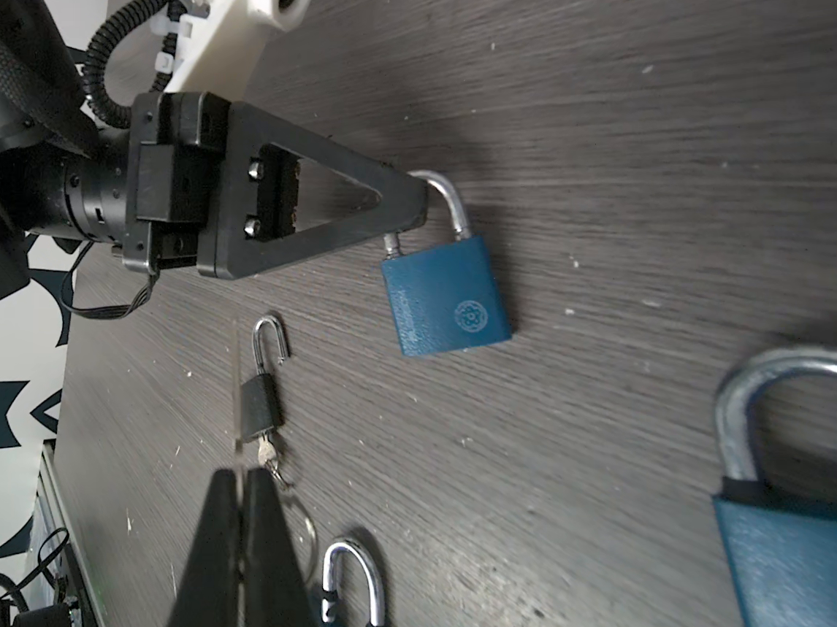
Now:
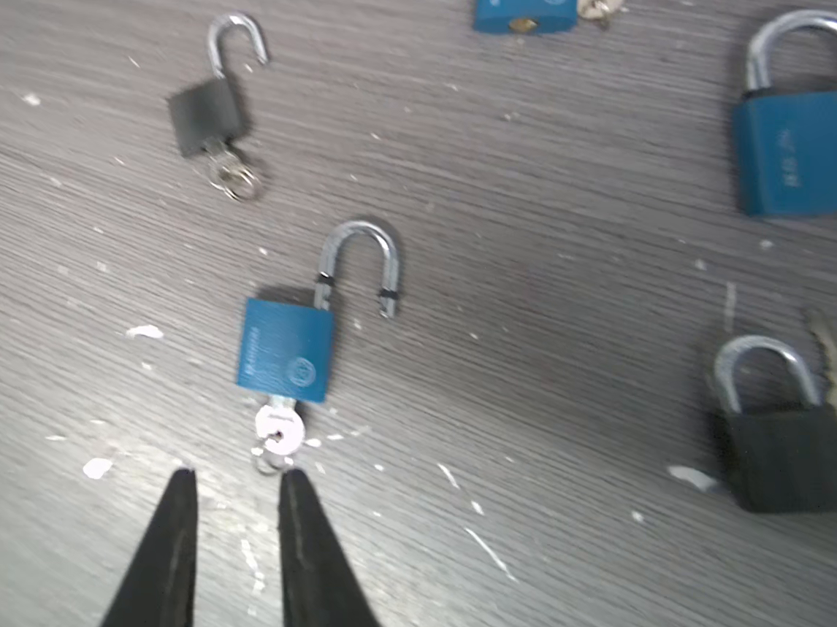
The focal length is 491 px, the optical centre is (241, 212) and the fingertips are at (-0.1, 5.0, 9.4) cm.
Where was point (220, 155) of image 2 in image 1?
[266, 444]
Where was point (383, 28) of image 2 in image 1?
[358, 328]
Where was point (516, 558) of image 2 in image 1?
out of view
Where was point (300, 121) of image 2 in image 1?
[313, 416]
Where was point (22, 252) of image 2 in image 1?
[190, 491]
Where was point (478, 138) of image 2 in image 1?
[437, 461]
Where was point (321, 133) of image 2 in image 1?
[327, 431]
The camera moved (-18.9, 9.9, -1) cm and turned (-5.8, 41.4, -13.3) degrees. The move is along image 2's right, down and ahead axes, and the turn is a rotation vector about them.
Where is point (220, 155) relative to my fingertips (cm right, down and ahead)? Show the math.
In image 1: (266, 444)
Lens distortion: small
Without the rotation = (266, 444) rotated by (5.8, -41.4, 13.3) degrees = (-210, 397)
Disparity in x = -210 - 220 = -430 px
Pixels from centre = -210 - 241 = -451 px
Depth = (focal length * move right - pixels from centre * move ahead) / disparity = (491 * (-18.9) - (-451) * (-1)) / (-430) = (-9279.9 - 451) / (-430) = -9730.9 / (-430) = 22.6 cm
Right of the camera = (x - centre x) * depth / focal length = (220 - 241) * 22.6 / 491 = -1.0 cm
Down from the camera = (y - centre y) * depth / focal length = (155 - 212) * 22.6 / 491 = -2.6 cm
Offset = (right, down, depth) - fingertips = (-1.0, -2.6, 22.6) - (-0.1, 5.0, 9.4) = (-0.9, -7.6, 13.2) cm
Would closing now pinch that exact spot? no
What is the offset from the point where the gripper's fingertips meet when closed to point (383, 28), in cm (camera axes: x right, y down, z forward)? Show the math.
In image 1: (358, 328)
Lens distortion: small
Without the rotation = (358, 328) rotated by (5.8, -41.4, 13.3) degrees = (-44, 266)
Disparity in x = -44 - 383 = -427 px
Pixels from centre = -44 - 241 = -285 px
Depth = (focal length * move right - pixels from centre * move ahead) / disparity = (491 * (-18.9) - (-285) * (-1)) / (-427) = (-9279.9 - 285) / (-427) = -9564.9 / (-427) = 22.4 cm
Right of the camera: about 6.5 cm
Down from the camera: about -7.9 cm
Offset = (right, down, depth) - fingertips = (6.5, -7.9, 22.4) - (-0.1, 5.0, 9.4) = (6.6, -12.9, 13.0) cm
Would closing now pinch that exact spot? no
